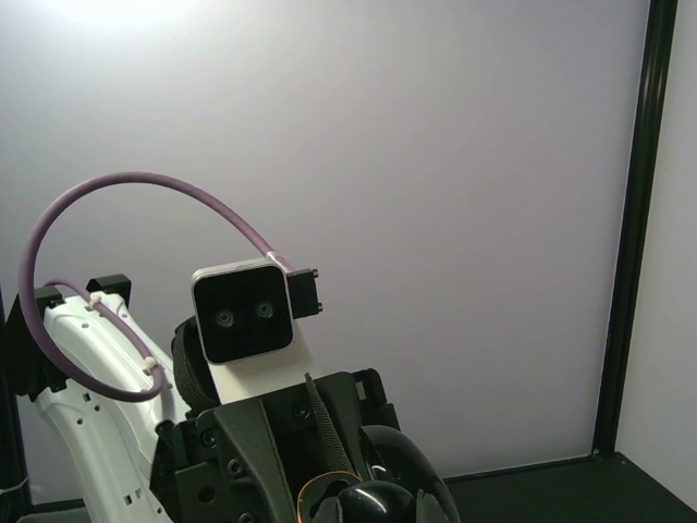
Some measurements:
How much distance separates the camera from pixel (253, 53)? Answer in a sentence.
It's about 0.65 metres away.
Looking at this photo, is pixel (444, 171) or pixel (142, 394) farther from where the picture was taken? Answer in a sentence.
Pixel (444, 171) is the farther one.
Report the depth value at pixel (464, 38). Answer in a sentence.
The camera is 0.70 metres from pixel (464, 38).
Estimate the distance from the camera to pixel (119, 207). Answer in a sentence.
I'd estimate 0.66 metres.
